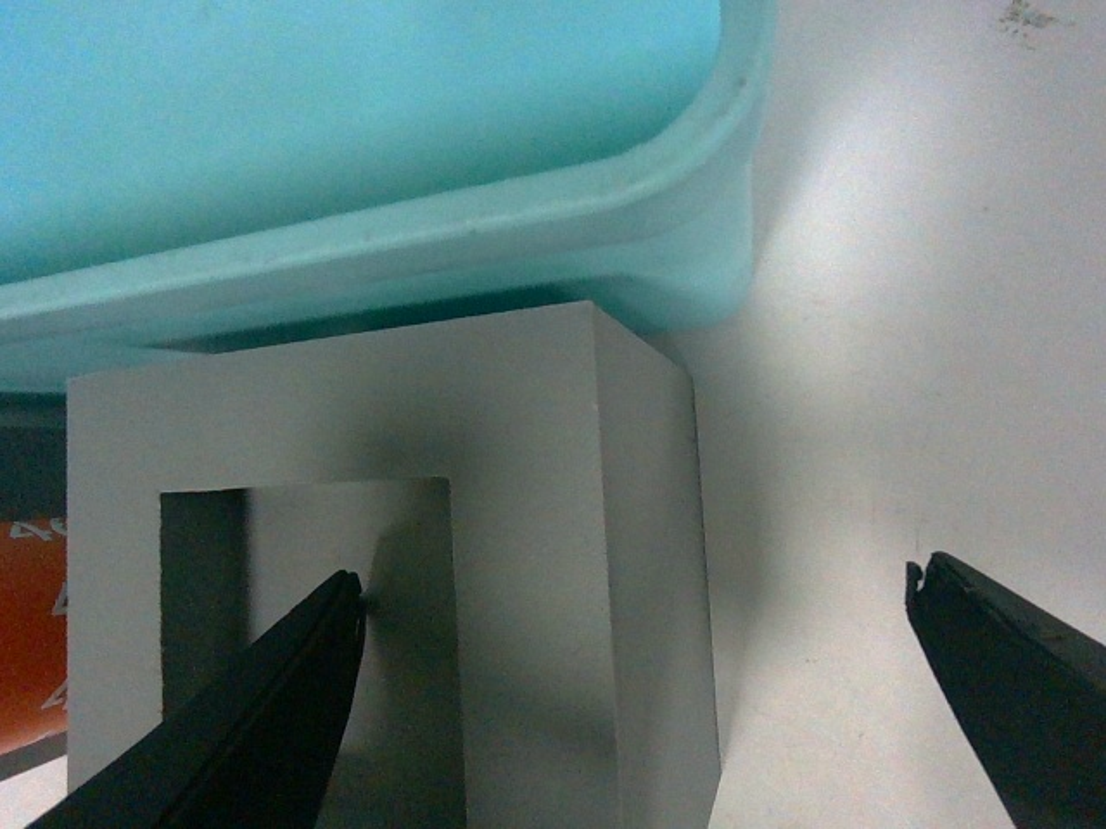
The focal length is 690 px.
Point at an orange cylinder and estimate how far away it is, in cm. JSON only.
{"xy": [31, 544], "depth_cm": 13.6}
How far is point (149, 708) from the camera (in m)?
0.102
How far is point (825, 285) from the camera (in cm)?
15.2
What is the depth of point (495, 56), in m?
0.176
